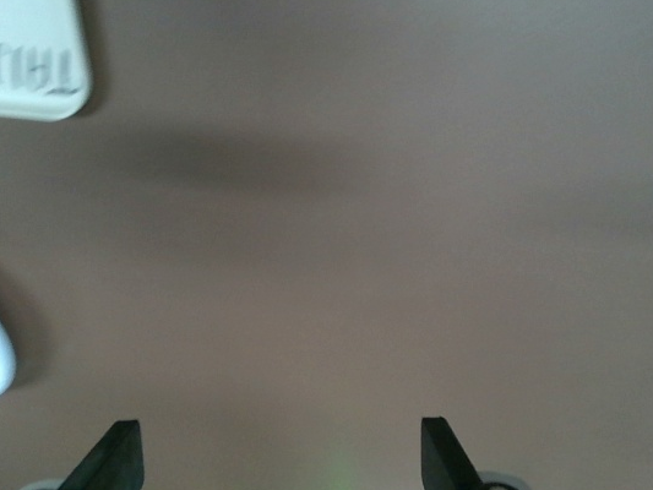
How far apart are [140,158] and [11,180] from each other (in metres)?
0.124

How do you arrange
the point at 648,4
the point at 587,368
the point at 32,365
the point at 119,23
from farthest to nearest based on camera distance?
the point at 32,365
the point at 587,368
the point at 119,23
the point at 648,4

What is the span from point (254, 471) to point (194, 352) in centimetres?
20.1

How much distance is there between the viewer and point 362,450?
531 millimetres

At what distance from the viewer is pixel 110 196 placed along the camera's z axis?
0.392m

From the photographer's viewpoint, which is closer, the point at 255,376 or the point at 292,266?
the point at 292,266

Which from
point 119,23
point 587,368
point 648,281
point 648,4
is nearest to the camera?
point 648,4

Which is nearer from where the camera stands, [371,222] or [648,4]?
[648,4]

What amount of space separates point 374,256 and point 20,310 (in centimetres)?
36.8

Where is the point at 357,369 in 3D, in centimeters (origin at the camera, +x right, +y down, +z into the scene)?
(3.0, 12.2, 46.5)

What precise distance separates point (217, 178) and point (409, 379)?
26.5cm

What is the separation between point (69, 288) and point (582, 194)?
17.95 inches

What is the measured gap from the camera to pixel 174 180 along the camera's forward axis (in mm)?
378

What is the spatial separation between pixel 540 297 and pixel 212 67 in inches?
12.41

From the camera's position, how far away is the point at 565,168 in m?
0.340

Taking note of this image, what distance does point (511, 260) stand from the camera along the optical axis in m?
0.383

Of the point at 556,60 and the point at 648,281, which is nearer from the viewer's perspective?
the point at 556,60

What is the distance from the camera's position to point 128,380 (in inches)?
20.17

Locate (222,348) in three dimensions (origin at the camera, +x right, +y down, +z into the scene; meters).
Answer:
(-0.105, 0.104, 0.471)

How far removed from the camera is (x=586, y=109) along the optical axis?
12.51 inches

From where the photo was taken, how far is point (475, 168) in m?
0.347

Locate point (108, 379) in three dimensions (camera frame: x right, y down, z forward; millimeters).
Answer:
(-243, 149, 516)

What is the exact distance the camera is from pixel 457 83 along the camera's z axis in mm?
318
